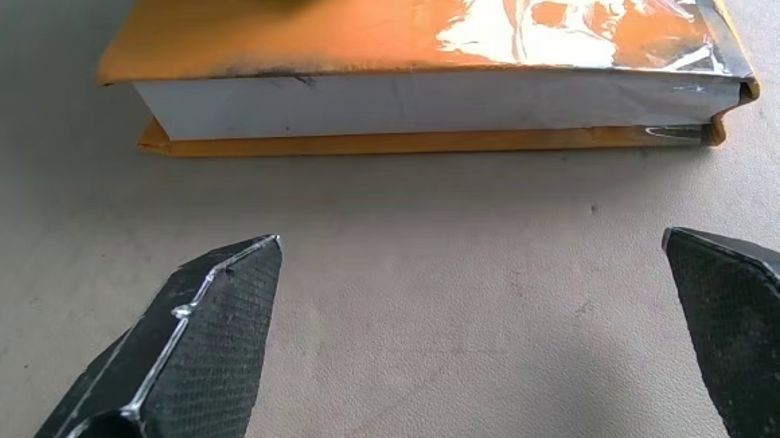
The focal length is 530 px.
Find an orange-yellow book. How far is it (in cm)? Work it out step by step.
Position in the image: (431, 28)
Edge pixels: (126, 19), (722, 4)
Apparent size = √((722 − 126)² + (19 − 4)²) = 596 px
Real size ≈ 16.0 cm
Distance from the camera = focal length × real size / apparent size = 530 × 16.0 / 596 = 14.2 cm
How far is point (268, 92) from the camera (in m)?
0.13
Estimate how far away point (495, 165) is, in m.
0.14
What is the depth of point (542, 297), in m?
0.12
